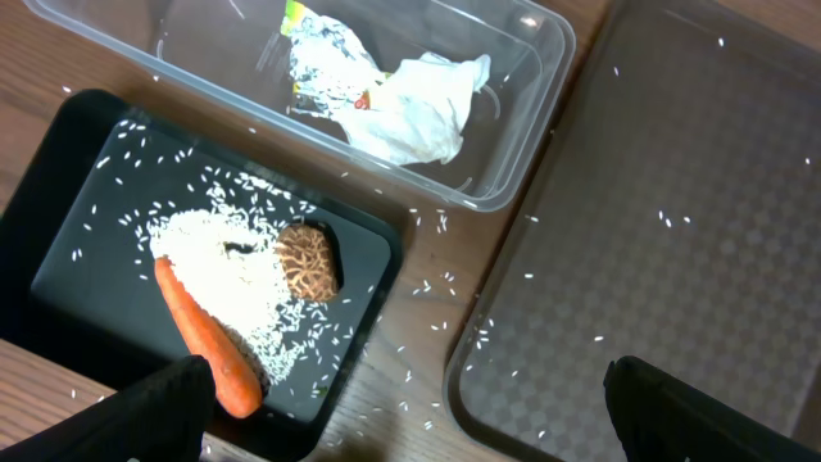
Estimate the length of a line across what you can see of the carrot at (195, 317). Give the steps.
Real size: about 14.0 cm
Endpoints: (161, 258), (251, 412)
Size in the image = sqrt((251 - 161)^2 + (412 - 258)^2) = 178 px
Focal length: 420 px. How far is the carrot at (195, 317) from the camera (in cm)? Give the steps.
Distance = focal length * real size / size in the image = 420 * 14.0 / 178 = 33.0 cm
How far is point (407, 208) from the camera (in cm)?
34.3
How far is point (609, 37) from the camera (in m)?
0.35
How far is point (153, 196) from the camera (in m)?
0.34
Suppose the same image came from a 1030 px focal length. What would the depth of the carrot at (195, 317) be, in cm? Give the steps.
Distance = focal length * real size / size in the image = 1030 * 14.0 / 178 = 81.0 cm
